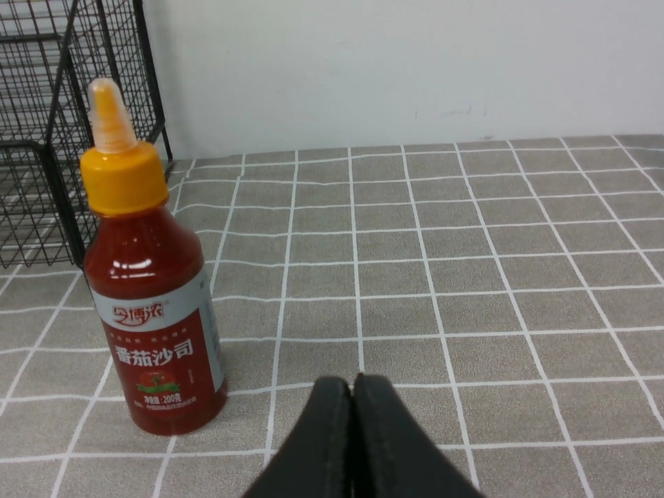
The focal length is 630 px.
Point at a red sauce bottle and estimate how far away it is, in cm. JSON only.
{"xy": [144, 260], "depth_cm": 27.3}
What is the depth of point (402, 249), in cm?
45.6
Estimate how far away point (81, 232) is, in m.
0.396
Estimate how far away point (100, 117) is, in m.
0.251
